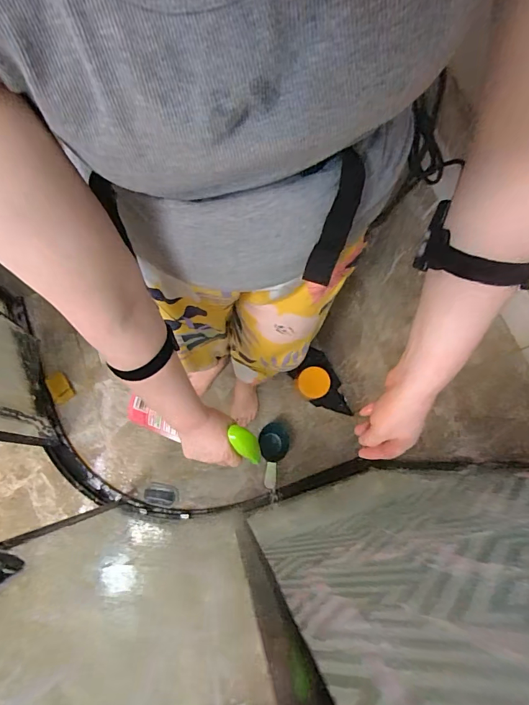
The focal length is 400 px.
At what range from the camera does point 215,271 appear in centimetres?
46.0

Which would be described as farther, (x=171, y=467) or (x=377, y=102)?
(x=171, y=467)

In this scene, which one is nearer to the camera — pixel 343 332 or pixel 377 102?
pixel 377 102

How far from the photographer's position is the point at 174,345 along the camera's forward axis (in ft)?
1.47

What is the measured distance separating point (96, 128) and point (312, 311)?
1.598ft

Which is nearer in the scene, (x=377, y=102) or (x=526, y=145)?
(x=377, y=102)

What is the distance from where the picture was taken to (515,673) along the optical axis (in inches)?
9.50

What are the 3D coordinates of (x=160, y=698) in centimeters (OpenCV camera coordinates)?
(-32.1, 106.4, 112.7)

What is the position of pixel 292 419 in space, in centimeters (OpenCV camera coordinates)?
(8.3, 23.2, 136.7)

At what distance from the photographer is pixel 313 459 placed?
132.0 centimetres

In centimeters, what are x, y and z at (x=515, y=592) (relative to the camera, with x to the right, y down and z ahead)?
(19.0, 18.8, 33.0)

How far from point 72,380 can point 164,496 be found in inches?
20.61

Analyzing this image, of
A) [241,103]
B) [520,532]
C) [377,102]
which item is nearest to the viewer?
[241,103]

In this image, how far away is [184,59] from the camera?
0.21 meters

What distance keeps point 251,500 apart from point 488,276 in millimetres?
1066

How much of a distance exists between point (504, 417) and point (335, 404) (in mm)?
713

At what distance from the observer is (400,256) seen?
0.85m

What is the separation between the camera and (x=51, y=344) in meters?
1.34

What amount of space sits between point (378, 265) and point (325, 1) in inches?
29.46

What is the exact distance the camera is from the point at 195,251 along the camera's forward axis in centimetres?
42.9

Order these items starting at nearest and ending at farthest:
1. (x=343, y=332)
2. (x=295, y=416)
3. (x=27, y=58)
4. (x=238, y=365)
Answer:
(x=27, y=58)
(x=238, y=365)
(x=343, y=332)
(x=295, y=416)

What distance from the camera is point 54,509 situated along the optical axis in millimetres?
1220

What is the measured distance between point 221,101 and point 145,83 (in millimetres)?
42
